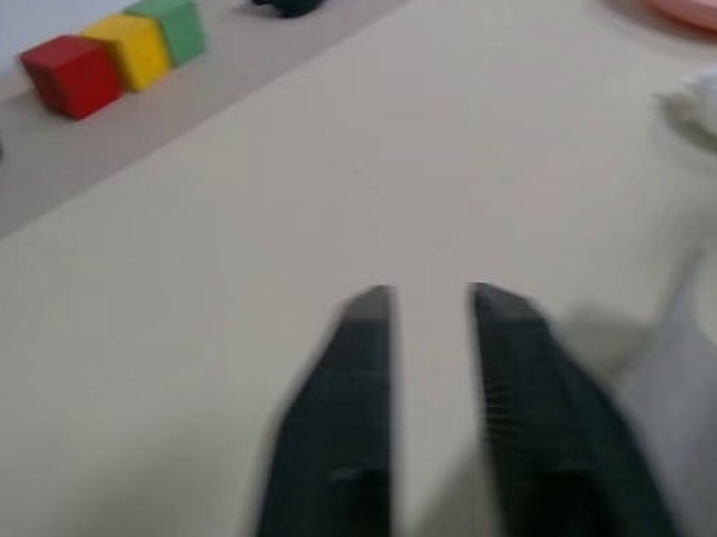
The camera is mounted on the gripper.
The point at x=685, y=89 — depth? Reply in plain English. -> About 34.3 cm.
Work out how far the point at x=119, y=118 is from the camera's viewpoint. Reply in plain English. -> 36.7 cm, roughly.
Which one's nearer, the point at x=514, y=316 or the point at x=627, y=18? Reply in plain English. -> Looks like the point at x=514, y=316.
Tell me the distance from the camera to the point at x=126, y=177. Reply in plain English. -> Somewhere near 31.9 cm.
